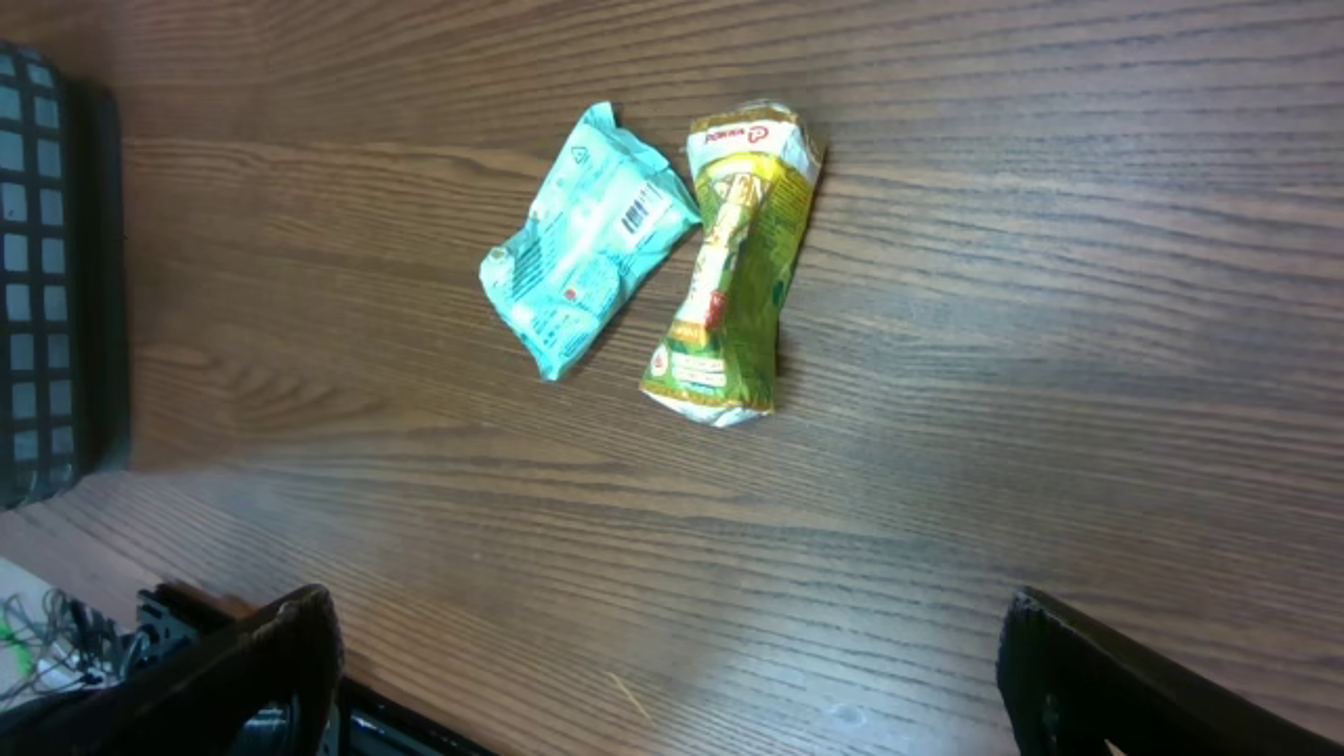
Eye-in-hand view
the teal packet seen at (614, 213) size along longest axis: 4.5 inches.
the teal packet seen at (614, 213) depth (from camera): 13.3 inches.
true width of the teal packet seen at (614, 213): 2.8 inches.
